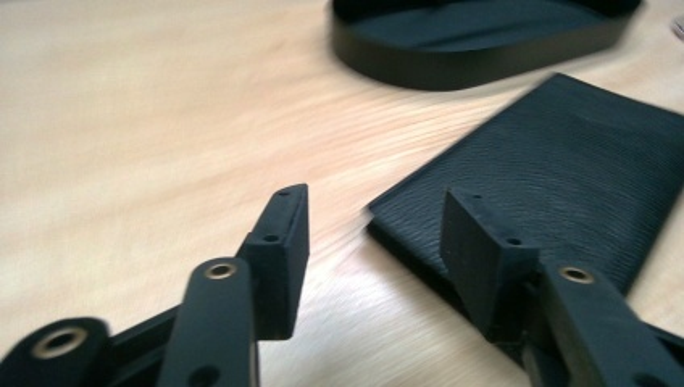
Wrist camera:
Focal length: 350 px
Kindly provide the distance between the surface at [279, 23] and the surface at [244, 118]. 6.1 inches
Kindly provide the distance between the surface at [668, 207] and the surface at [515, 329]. 5.7 inches
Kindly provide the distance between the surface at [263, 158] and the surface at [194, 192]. 1.6 inches
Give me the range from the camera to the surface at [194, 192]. 7.1 inches
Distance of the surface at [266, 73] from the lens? 10.5 inches
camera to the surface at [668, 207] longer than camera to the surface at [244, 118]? No
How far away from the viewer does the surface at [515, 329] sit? 3.0 inches
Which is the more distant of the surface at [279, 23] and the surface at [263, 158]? The surface at [279, 23]
